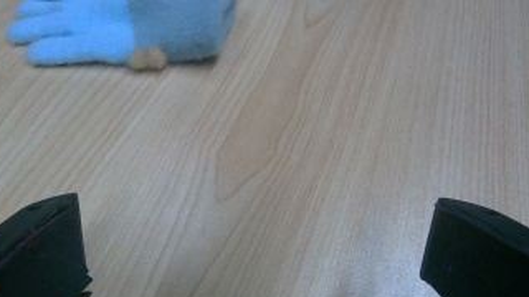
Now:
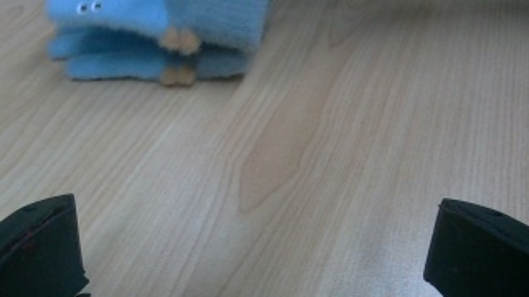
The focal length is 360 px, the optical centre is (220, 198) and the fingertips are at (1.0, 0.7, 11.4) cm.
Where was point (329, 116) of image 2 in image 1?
[306, 98]
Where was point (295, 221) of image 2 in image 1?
[273, 208]
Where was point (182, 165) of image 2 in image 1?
[155, 153]
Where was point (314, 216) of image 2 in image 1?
[294, 202]
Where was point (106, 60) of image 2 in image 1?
[72, 44]
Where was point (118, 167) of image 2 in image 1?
[87, 157]
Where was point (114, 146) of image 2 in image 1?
[82, 134]
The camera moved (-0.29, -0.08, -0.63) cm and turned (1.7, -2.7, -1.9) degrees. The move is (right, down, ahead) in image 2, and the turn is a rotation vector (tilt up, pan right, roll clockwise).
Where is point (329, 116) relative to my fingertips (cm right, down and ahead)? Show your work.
Match in image 1: (306, 98)
Lens distortion: small
Without the rotation = (306, 98) rotated by (-1.7, 2.7, 1.9) degrees = (327, 111)
Parallax in y = 111 - 116 = -5 px, too small to triangulate
Estimated depth ~ 17.6 cm
Right of the camera = (x - centre x) * depth / focal length = (329 - 220) * 17.6 / 360 = 5.3 cm
Down from the camera = (y - centre y) * depth / focal length = (116 - 198) * 17.6 / 360 = -4.0 cm
From the fingertips = (right, down, depth) - fingertips = (5.3, -4.0, 17.6) - (1.0, 0.7, 11.4) = (4.3, -4.7, 6.2) cm
Would closing now pinch that exact spot? no
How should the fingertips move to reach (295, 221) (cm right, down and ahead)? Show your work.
Match in image 1: (273, 208)
Lens distortion: small
Without the rotation = (273, 208) rotated by (-1.7, 2.7, 1.9) degrees = (290, 221)
Parallax in x = 290 - 295 = -5 px, too small to triangulate
Estimated depth ~ 14.1 cm
Right of the camera = (x - centre x) * depth / focal length = (295 - 220) * 14.1 / 360 = 2.9 cm
Down from the camera = (y - centre y) * depth / focal length = (221 - 198) * 14.1 / 360 = 0.9 cm
From the fingertips = (right, down, depth) - fingertips = (2.9, 0.9, 14.1) - (1.0, 0.7, 11.4) = (1.9, 0.2, 2.7) cm
Would closing now pinch that exact spot? no
